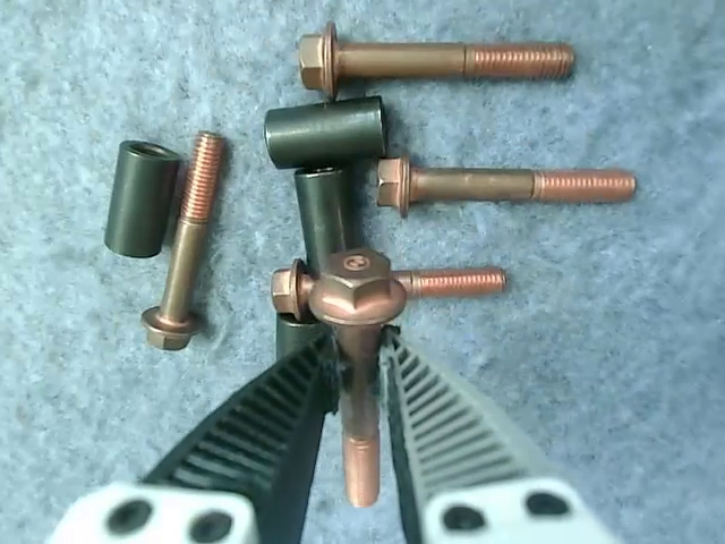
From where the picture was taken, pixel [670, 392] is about 18 cm away.
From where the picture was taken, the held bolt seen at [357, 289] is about 11 cm away.
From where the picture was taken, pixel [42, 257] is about 19 cm away.
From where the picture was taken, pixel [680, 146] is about 15 cm away.
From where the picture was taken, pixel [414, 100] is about 16 cm away.
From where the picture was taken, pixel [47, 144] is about 17 cm away.
